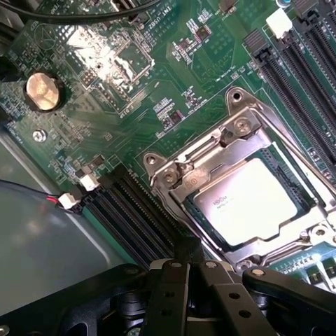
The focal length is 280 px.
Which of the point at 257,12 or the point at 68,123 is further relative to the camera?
the point at 68,123

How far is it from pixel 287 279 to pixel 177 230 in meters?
0.08

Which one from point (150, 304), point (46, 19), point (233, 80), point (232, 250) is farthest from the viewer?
point (232, 250)

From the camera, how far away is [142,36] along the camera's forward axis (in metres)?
0.13

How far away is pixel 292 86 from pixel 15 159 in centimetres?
16.0

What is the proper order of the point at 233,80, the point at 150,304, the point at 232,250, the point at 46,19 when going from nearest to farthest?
the point at 150,304
the point at 46,19
the point at 233,80
the point at 232,250

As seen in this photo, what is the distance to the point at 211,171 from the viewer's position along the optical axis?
0.473 ft

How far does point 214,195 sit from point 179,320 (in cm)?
8.3

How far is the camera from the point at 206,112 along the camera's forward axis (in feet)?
0.46

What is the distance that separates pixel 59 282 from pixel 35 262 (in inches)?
0.67

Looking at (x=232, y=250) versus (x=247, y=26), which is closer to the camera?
(x=247, y=26)

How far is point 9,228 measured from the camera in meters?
0.14

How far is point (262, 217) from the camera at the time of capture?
0.482 ft

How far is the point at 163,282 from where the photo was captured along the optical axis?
0.10 meters

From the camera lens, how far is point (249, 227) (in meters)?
0.15

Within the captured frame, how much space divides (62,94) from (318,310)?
149mm

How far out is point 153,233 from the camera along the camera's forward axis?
0.563 feet

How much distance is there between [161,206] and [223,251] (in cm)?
4.5

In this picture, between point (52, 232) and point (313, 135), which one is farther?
point (52, 232)

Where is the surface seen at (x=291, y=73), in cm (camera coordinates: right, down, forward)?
(5.6, -4.3, 12.4)

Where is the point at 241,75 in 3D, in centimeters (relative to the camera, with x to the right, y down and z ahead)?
(3.5, -4.4, 13.1)

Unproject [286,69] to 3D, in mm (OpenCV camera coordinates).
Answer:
(53, -44, 124)

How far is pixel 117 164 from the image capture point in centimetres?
16.3
